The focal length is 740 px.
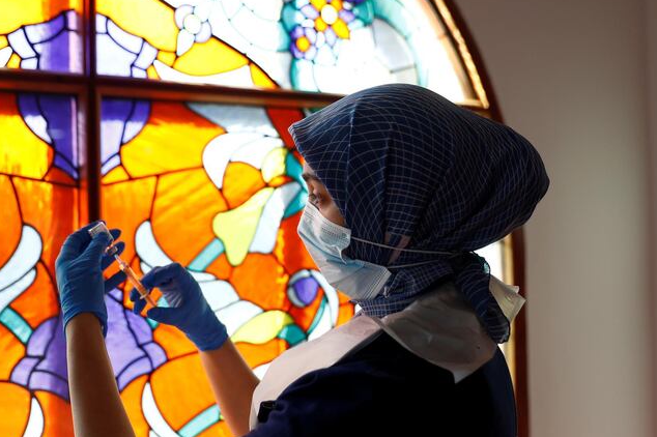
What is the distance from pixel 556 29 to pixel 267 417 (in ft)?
5.77

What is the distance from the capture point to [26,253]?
1.50m

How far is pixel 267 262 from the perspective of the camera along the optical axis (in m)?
1.85

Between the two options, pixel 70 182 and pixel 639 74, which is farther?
pixel 639 74

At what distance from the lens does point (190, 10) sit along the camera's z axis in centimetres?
171

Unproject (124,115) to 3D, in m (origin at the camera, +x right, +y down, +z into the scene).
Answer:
(-0.45, -0.23, 1.61)

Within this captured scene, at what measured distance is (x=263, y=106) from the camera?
5.98ft

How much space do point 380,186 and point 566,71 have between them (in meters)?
1.56

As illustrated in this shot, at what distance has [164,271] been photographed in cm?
131

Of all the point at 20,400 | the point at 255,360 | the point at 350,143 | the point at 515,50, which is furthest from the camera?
the point at 515,50

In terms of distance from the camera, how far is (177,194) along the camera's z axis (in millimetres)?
1699

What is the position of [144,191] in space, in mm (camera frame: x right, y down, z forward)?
(-413, -62, 1652)

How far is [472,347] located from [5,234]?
0.97 m

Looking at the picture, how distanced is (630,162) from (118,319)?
1.77 m

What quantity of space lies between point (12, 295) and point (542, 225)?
5.01ft

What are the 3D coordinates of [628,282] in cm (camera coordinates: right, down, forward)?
(101, 21, 249)

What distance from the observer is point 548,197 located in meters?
2.29

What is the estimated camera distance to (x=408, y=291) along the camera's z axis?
1079mm

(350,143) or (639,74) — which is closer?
(350,143)

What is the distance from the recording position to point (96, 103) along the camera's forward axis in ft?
5.02

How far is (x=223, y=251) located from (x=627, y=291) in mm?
1458

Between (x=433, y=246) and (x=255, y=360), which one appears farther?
(x=255, y=360)

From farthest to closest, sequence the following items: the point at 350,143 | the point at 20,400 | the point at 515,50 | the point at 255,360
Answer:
the point at 515,50 → the point at 255,360 → the point at 20,400 → the point at 350,143
